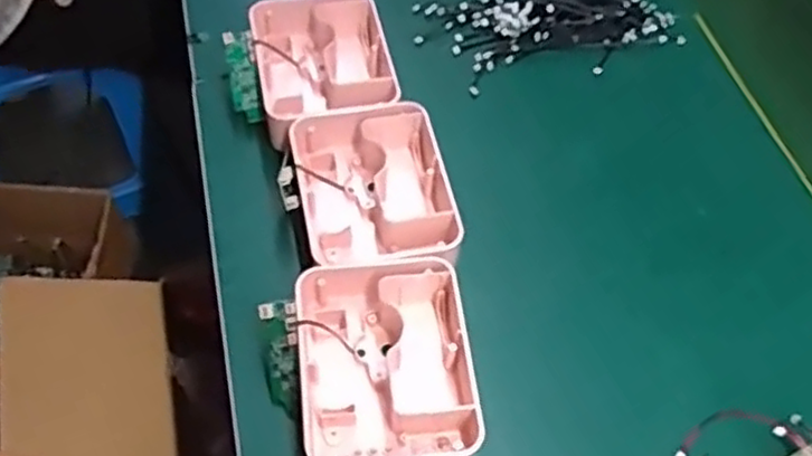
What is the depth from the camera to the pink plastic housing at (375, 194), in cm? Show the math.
Edge pixels: (297, 184), (450, 184)
Real size across the line of sight: about 10.6 cm
Size in pixels = 450 - 297 = 153 px
Focal length: about 790 px
Depth = focal length * real size / size in pixels = 790 * 10.6 / 153 = 54.7 cm
